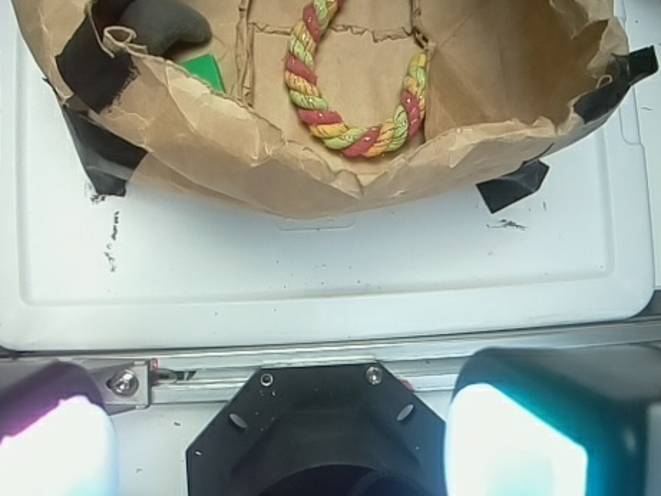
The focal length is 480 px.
At what distance from the camera does pixel x=185, y=142 appear? Report lengths in millimeters. Answer in a sentence.
Answer: The camera is 164 mm from pixel x=185, y=142.
Can the camera see the white tabletop right now? Write 1 for yes and 0 for no.
Answer: 1
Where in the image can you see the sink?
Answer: I don't see the sink anywhere in the frame.
Find a brown paper bin and give the pixel.
Answer: x=257, y=169
